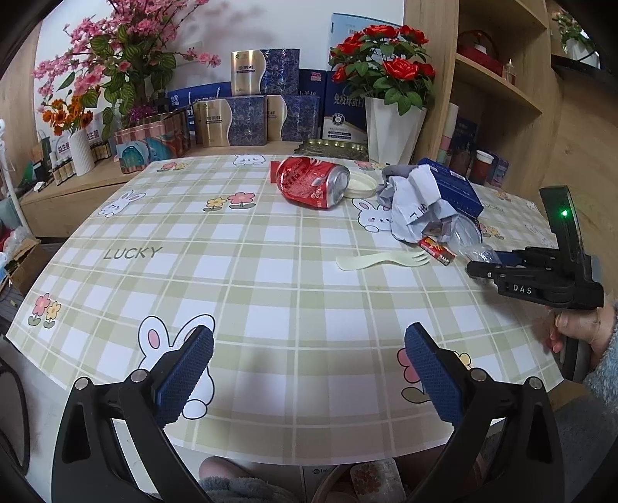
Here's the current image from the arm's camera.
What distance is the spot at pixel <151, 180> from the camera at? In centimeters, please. Its depth is about 40.7 cm.
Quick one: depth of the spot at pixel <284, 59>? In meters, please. The camera is 0.526 m from the spot at pixel <284, 59>.
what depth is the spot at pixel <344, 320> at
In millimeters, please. Looks like 195 mm.
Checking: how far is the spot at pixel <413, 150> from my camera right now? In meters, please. About 0.581 m from the camera.
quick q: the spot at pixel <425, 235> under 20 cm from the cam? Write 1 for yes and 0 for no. 0
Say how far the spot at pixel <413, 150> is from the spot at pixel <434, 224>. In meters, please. It's about 0.423 m.
